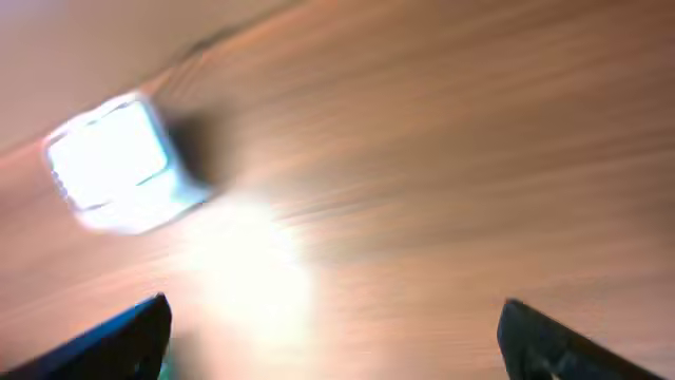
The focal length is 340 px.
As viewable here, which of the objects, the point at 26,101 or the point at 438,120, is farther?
the point at 26,101

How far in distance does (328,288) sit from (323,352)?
6.0 centimetres

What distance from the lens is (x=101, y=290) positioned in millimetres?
441

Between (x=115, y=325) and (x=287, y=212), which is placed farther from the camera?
(x=287, y=212)

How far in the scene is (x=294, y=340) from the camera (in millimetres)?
339

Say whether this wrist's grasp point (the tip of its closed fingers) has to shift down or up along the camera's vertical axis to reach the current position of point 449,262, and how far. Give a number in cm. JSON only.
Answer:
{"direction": "down", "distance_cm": 2.8}

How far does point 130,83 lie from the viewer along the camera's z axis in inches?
17.72

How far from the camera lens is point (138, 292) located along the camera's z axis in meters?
0.419

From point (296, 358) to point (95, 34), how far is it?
39.4 cm

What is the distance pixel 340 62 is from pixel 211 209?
21.5 centimetres

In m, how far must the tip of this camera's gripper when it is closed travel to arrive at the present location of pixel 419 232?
0.224

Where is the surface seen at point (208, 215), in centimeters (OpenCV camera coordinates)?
(-14.4, 3.1, 39.1)

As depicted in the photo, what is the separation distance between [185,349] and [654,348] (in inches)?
16.82

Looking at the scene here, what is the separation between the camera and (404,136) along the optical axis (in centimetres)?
31.8

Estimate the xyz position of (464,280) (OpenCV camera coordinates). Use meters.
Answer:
(0.110, 0.077, 0.288)

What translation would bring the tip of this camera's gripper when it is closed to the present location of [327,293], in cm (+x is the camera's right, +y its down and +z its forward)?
(-0.6, 6.7, 23.6)

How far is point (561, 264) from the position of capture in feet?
0.866

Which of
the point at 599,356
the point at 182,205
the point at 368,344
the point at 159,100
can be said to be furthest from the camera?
the point at 159,100

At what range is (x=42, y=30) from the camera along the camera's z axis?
336 millimetres

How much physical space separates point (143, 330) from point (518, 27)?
13.31 inches

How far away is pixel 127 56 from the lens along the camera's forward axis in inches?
15.84

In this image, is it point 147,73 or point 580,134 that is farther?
point 147,73

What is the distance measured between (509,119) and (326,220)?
0.612 feet

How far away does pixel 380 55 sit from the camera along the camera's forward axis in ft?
1.092

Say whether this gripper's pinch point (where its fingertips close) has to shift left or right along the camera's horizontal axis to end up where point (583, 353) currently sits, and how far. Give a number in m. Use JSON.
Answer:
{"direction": "right", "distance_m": 0.048}

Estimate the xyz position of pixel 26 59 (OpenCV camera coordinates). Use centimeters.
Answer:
(-33.4, -14.0, 36.9)

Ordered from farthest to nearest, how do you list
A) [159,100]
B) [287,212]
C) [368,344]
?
[159,100] > [287,212] > [368,344]
